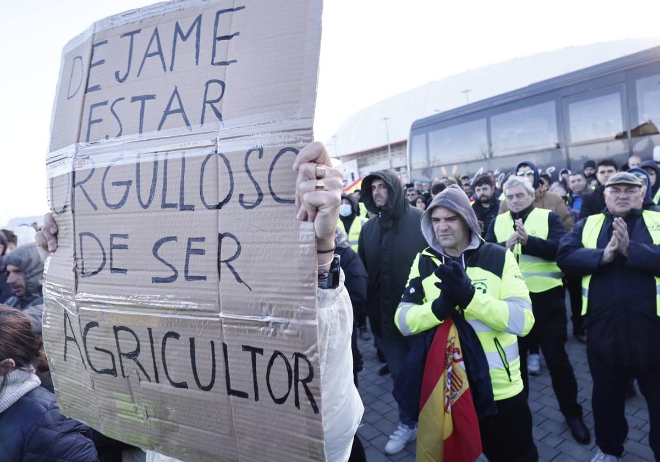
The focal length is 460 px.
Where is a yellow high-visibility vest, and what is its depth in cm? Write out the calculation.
Position in the image: (481, 307)
Edge pixels: (423, 252), (522, 389)
Apparent size = sqrt((522 - 423)^2 + (389 - 252)^2) = 169 px
Actual size ≈ 73.9 cm
Distance = focal length * actual size / apparent size = 460 * 73.9 / 169 = 201.1 cm
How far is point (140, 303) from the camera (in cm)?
135.5
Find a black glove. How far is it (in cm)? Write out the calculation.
Position in the image: (455, 284)
Edge pixels: (442, 264), (468, 304)
Apparent size = sqrt((468 - 442)^2 + (304 - 264)^2) = 48 px
Actual size ≈ 19.6 cm
Distance = focal length * actual size / apparent size = 460 * 19.6 / 48 = 187.8 cm
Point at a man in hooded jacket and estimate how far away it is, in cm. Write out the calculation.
Position in the image: (389, 274)
Edge pixels: (385, 169), (395, 452)
Apparent size = sqrt((395 - 385)^2 + (452 - 169)^2) = 283 px
Actual size ≈ 176.3 cm
Distance = focal length * actual size / apparent size = 460 * 176.3 / 283 = 286.6 cm
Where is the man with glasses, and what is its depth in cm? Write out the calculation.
Position in the image: (543, 291)
Edge pixels: (515, 177), (578, 442)
Apparent size = sqrt((578 - 515)^2 + (442 - 177)^2) = 272 px
Actual size ≈ 170.9 cm
Distance = focal length * actual size / apparent size = 460 * 170.9 / 272 = 289.0 cm
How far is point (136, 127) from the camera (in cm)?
139.3
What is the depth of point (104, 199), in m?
1.420
